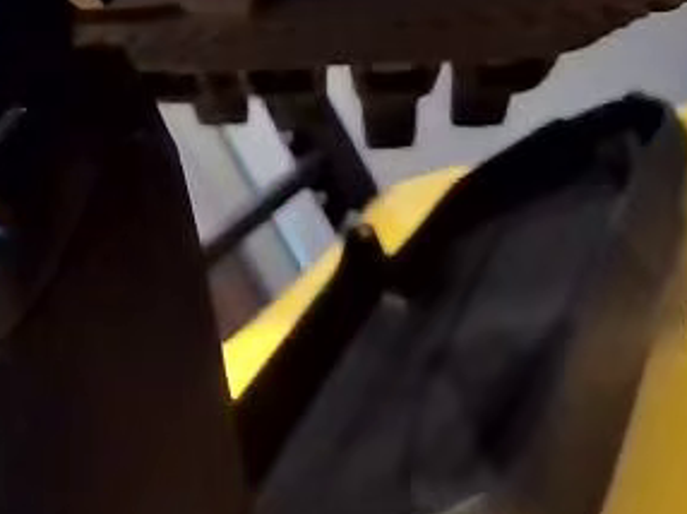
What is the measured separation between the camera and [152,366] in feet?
0.21

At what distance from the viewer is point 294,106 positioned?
99 millimetres

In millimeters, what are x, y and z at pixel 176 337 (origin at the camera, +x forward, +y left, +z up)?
(69, 16, -8)

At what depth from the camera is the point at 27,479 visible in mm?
54

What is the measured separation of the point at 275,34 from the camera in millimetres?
71

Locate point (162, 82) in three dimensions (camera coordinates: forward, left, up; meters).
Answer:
(0.088, 0.023, 0.022)

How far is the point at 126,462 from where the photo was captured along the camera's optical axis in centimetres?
6.3

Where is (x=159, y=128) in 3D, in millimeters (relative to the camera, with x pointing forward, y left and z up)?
(71, 19, 13)

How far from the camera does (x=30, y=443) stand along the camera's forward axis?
0.05 meters

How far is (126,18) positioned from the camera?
6.5 cm

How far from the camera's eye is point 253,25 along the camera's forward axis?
6.8 centimetres

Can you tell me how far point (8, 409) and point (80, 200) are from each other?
17 mm

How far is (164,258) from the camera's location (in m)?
0.07
